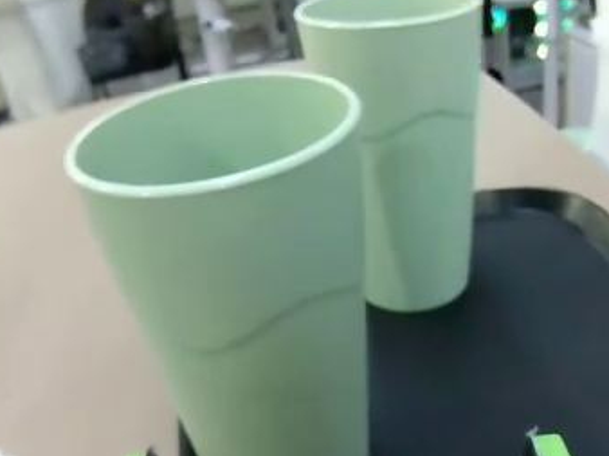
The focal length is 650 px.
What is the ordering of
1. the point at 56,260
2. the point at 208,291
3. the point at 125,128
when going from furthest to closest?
the point at 56,260
the point at 125,128
the point at 208,291

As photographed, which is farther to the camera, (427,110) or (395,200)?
(395,200)

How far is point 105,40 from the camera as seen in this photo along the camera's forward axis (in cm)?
268.5

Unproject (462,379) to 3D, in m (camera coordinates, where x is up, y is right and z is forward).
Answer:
(-0.072, 0.075, 0.303)

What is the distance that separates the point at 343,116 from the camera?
0.195 m

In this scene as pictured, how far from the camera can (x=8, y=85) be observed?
3313 mm

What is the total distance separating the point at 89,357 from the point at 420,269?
0.626ft

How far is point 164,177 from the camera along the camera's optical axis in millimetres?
222

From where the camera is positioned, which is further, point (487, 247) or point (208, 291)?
point (487, 247)

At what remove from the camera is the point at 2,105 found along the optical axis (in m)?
3.451

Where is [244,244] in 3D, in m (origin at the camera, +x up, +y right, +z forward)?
(-0.004, -0.015, 0.159)

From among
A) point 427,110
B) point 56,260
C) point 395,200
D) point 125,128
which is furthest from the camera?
point 56,260

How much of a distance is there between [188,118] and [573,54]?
2.253 meters

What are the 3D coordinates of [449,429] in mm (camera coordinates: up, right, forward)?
(-89, 65, 278)

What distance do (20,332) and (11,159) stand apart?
1.086 ft

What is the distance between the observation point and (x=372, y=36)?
0.852 ft

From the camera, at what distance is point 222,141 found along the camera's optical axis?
0.747ft

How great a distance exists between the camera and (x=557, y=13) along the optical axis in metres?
2.188

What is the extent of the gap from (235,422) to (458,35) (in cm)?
18.1

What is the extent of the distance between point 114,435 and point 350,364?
154 millimetres

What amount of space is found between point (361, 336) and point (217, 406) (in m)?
0.053

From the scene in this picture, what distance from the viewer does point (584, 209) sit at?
393mm

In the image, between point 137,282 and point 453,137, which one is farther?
point 453,137
